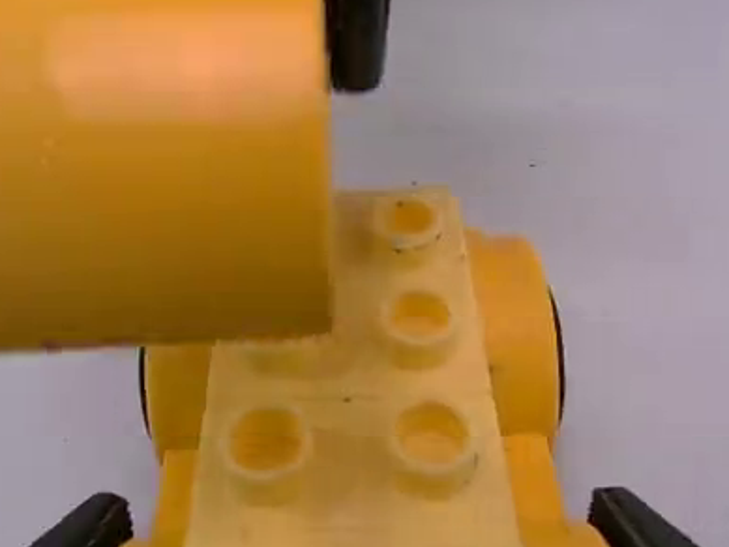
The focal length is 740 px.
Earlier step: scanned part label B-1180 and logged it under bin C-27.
How far apart, point to point, are the point at column 446, row 474 and the spot at column 72, row 145?
The direct distance between the point at column 446, row 474 and the spot at column 72, row 145 works out to 1.9 in.

I wonder if the point at column 358, row 487 is further away from the camera than the spot at column 72, row 145.
yes

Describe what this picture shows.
A yellow toy brick with hollow round studs and rounded orange parts at its sides sits over a pale surface, with a large blurry orange object partly blocking the view at the upper left.

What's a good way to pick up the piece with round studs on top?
Grip it gently by its sides

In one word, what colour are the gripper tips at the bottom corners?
Black

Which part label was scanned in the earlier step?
B-1180

Which one is closer up, the point at column 4, row 465 or the point at column 390, row 420?
In the comparison between the point at column 4, row 465 and the point at column 390, row 420, the closer to the camera is the point at column 390, row 420.

